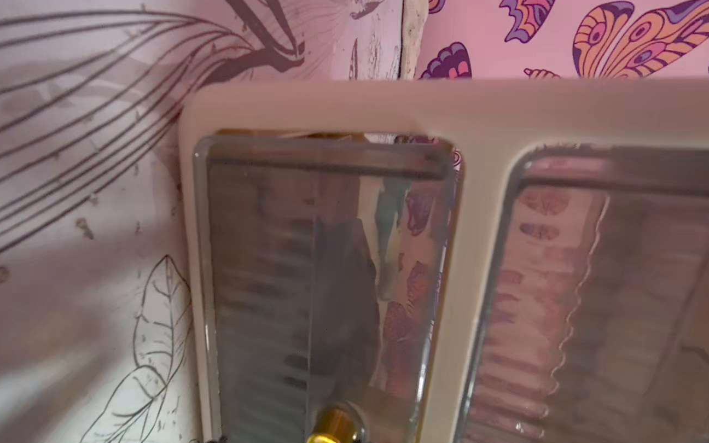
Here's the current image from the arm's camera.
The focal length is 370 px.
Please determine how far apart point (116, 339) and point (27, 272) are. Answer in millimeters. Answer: Best guess: 32 millimeters.
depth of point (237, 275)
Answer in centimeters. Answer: 10.8 centimeters, roughly.
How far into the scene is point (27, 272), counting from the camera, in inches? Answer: It's about 2.7 inches away.
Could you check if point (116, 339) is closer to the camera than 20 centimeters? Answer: Yes
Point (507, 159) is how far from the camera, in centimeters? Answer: Its depth is about 8.7 centimeters.
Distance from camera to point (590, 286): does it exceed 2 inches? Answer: Yes
